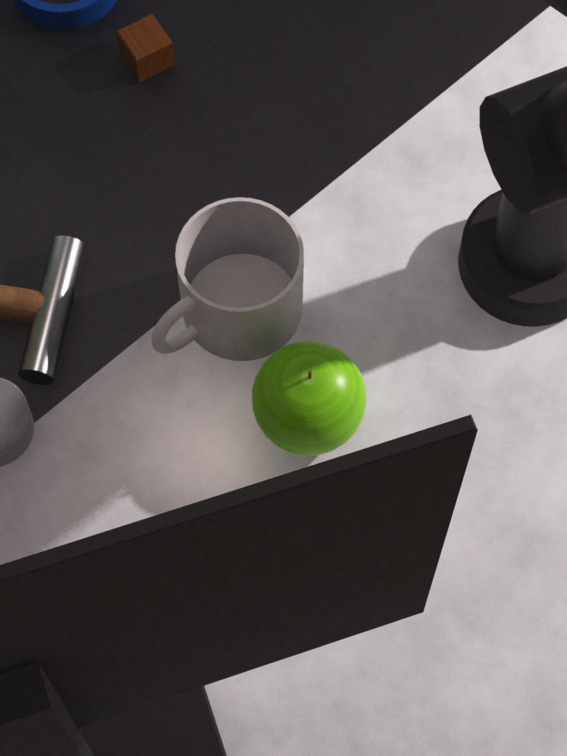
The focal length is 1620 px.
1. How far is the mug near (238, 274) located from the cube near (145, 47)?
Approximately 7.8 inches
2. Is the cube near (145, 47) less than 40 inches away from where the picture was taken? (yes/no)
No
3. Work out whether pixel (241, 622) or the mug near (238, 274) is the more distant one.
The mug near (238, 274)
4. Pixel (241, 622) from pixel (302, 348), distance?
Approximately 11.1 inches
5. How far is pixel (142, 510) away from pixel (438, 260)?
Approximately 11.6 inches
